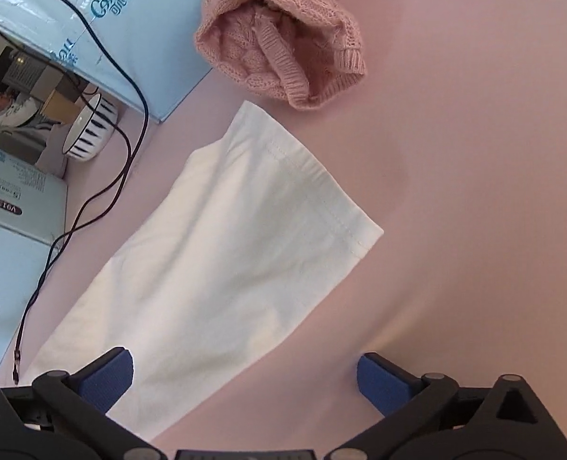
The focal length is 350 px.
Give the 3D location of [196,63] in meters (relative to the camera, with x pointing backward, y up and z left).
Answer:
(-0.342, 0.180, 0.088)

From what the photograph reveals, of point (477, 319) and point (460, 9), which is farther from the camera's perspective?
point (460, 9)

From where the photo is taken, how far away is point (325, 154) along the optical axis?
0.21 m

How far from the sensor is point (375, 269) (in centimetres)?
16.1

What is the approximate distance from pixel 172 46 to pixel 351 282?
0.981 ft

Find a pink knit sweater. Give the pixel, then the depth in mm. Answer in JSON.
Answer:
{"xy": [284, 29], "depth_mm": 239}

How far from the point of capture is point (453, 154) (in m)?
0.16

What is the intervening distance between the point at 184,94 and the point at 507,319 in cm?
36.1

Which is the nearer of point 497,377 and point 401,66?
point 497,377

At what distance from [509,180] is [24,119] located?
2.82 meters

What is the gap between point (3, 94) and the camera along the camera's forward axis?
74.58 inches

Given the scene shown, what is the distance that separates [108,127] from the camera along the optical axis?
0.45 meters

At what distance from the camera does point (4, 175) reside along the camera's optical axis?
1.335ft

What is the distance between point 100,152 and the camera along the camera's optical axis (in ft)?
1.54

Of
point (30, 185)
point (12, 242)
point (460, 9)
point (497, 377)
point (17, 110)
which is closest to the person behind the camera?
point (497, 377)

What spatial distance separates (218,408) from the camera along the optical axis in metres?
0.18

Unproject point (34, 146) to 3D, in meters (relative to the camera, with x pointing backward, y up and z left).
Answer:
(-2.725, 0.882, 2.340)

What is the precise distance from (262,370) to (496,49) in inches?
9.12
